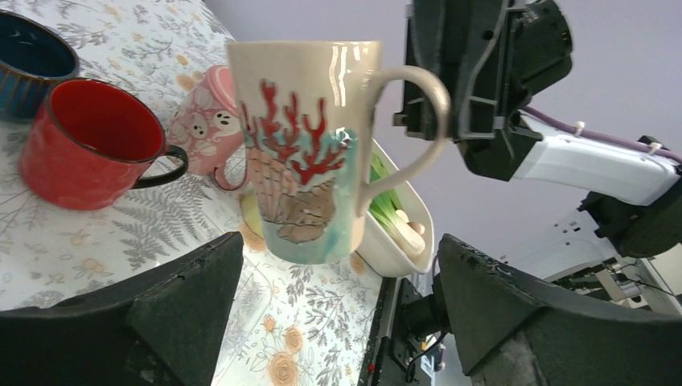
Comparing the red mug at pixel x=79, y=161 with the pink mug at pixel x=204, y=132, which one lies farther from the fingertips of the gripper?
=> pink mug
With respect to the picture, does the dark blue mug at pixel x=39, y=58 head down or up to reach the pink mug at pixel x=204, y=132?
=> down
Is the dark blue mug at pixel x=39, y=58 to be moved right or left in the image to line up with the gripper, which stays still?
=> right
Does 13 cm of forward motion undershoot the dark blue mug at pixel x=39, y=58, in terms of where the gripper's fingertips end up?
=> Yes.
